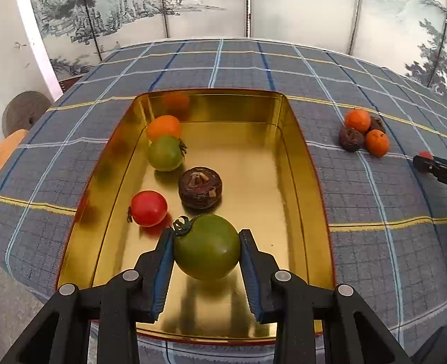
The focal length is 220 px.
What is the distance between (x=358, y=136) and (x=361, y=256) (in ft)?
0.49

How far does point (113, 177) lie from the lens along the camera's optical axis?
0.19m

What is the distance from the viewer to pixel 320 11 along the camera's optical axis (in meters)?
0.64

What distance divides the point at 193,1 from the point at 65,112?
87.6 cm

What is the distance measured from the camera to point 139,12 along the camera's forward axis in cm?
84.4

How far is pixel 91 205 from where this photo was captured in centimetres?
14.9

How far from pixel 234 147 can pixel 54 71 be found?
1730 mm

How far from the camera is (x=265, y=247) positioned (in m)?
0.17

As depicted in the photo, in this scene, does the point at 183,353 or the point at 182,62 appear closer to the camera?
the point at 183,353

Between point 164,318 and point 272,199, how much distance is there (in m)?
0.14

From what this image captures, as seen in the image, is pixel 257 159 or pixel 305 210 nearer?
pixel 305 210

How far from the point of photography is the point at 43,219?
17.4 cm

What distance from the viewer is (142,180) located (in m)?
0.21

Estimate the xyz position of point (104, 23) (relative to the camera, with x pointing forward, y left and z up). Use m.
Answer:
(0.871, 0.682, 0.945)

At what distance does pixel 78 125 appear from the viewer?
274 mm

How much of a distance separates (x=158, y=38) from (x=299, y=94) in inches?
41.60

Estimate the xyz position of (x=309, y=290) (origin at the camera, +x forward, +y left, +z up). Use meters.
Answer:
(0.069, -0.033, -0.040)

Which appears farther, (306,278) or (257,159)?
(257,159)

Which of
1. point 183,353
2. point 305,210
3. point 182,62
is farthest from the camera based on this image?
point 182,62

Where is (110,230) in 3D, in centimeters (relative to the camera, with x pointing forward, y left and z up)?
(17.2, 10.1, -4.5)

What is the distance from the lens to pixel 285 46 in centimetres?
49.5

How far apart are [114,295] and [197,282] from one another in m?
0.10

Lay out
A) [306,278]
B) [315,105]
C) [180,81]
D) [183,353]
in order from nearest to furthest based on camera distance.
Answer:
1. [183,353]
2. [306,278]
3. [315,105]
4. [180,81]
